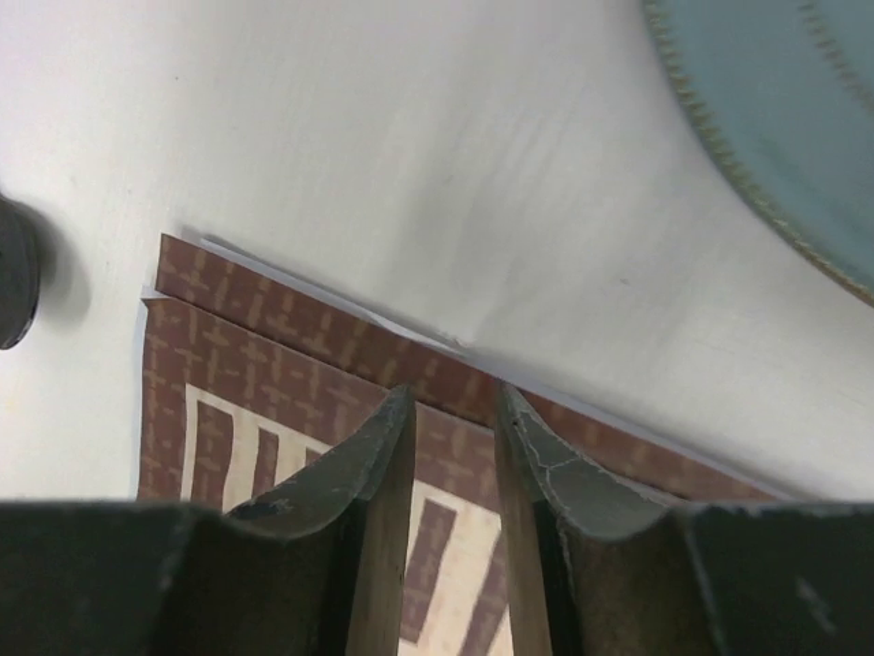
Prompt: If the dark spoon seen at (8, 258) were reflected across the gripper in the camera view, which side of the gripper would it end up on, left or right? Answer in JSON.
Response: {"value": "right"}

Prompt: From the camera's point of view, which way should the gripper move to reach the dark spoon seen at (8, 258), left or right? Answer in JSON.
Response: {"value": "left"}

